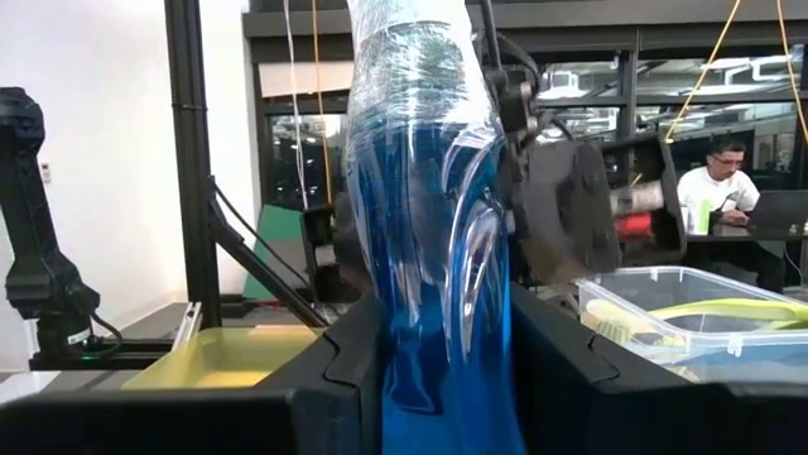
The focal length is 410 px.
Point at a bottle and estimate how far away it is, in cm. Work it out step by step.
Pixel: (424, 128)
Edge pixels: (359, 231), (504, 222)
Size in pixels = √((504 - 359)² + (231 - 222)²) = 145 px
True size ≈ 3.0 cm
Depth = focal length · true size / size in pixels = 410 · 3.0 / 145 = 8.5 cm
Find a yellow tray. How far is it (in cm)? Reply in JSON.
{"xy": [229, 358], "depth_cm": 60.0}
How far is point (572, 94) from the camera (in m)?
2.919
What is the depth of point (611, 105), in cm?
291.1
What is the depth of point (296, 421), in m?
0.036
